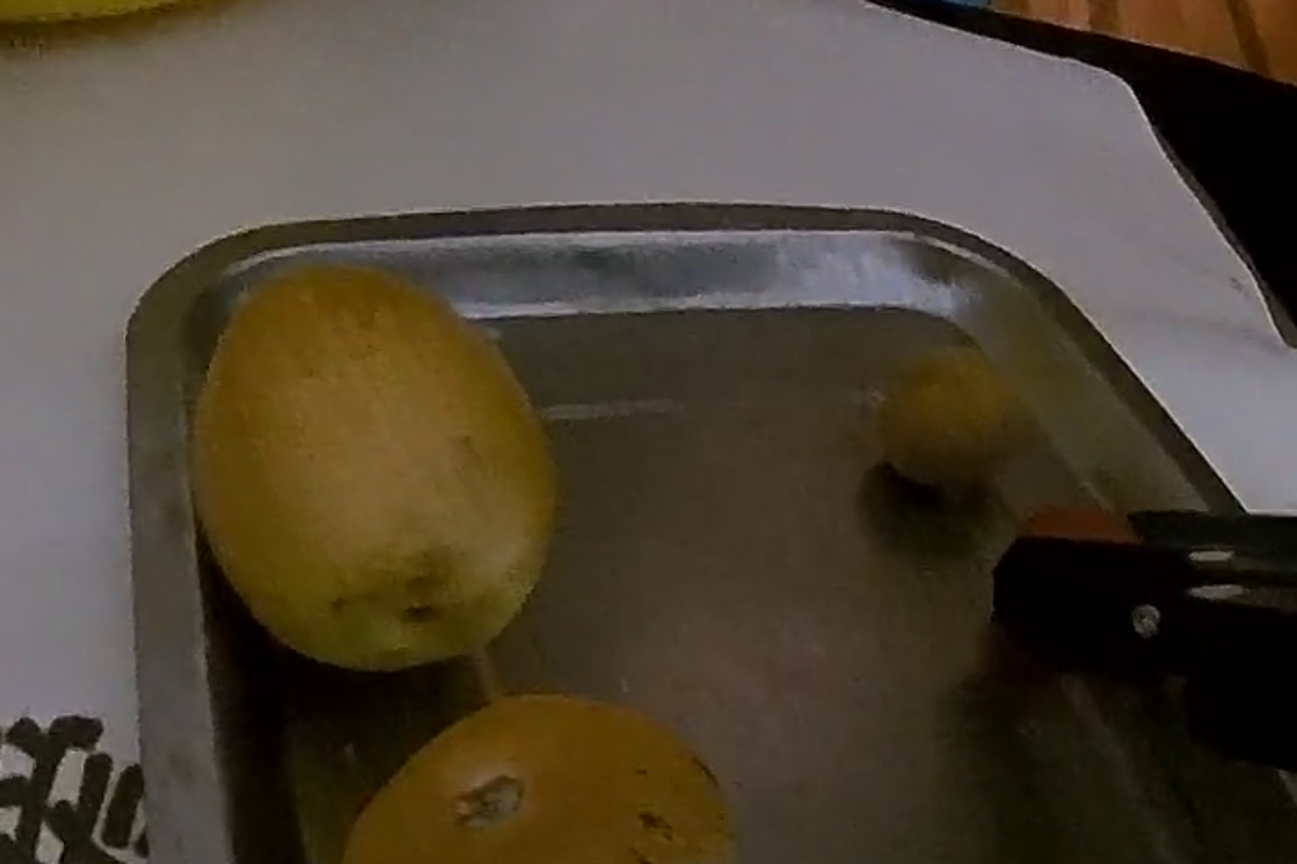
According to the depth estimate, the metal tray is 8.1 in from the camera.
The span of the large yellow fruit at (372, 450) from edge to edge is 2.0 in.
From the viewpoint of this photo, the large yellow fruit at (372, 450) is 6.9 in away.
